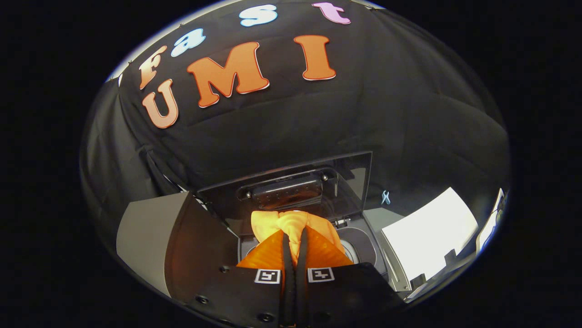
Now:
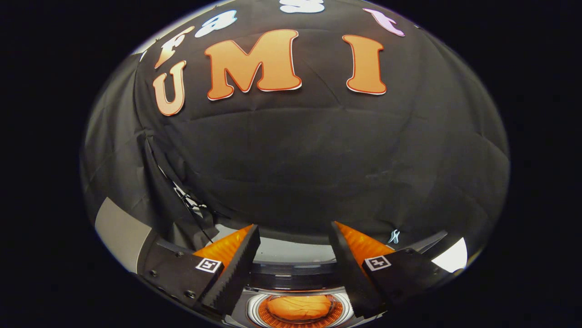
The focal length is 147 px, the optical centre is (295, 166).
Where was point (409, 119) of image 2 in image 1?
[362, 92]
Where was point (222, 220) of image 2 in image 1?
[228, 213]
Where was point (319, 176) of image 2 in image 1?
[299, 150]
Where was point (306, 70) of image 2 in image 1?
[270, 72]
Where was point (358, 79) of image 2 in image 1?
[311, 71]
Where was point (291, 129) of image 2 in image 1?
[268, 117]
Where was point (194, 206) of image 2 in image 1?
[202, 204]
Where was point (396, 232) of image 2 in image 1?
[386, 193]
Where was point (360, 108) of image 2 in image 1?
[317, 92]
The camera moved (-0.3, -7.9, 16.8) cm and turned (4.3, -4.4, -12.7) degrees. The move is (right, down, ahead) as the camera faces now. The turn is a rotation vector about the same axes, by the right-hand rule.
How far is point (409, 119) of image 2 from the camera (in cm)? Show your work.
Same point in image 1: (362, 92)
Lens distortion: too large to triangulate
Depth by eye ≈ 46.2 cm
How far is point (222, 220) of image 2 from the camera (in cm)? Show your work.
Same point in image 1: (228, 213)
Lens distortion: too large to triangulate
Depth by eye ≈ 117.0 cm
